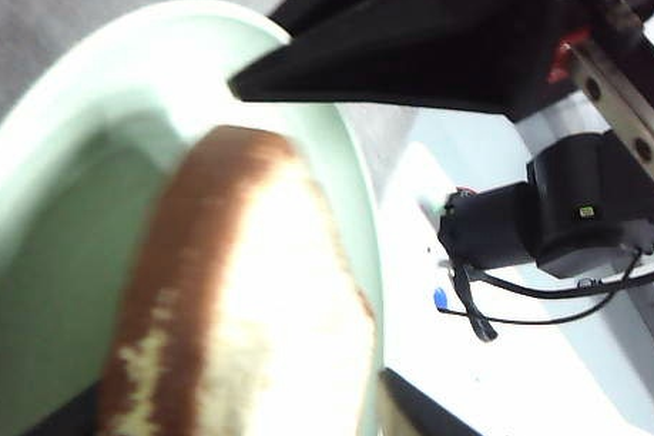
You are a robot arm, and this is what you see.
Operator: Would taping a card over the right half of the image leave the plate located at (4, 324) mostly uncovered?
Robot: yes
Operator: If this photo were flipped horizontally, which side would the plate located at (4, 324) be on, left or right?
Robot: right
